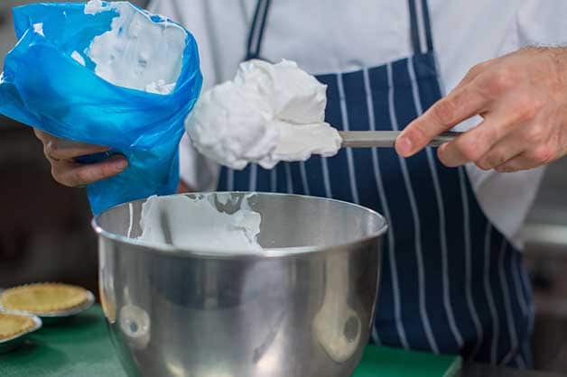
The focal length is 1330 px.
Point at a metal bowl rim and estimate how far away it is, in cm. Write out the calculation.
Pixel: (242, 256)
Endpoints: (98, 234), (385, 229)
Size in the image = √((385 - 98)² + (234 - 229)²) = 287 px
Physical size ≈ 22.5 cm
Distance from the camera = focal length × physical size / size in the image = 1330 × 22.5 / 287 = 104.3 cm
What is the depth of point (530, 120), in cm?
120.4
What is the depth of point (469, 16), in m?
1.517
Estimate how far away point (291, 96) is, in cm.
121.5
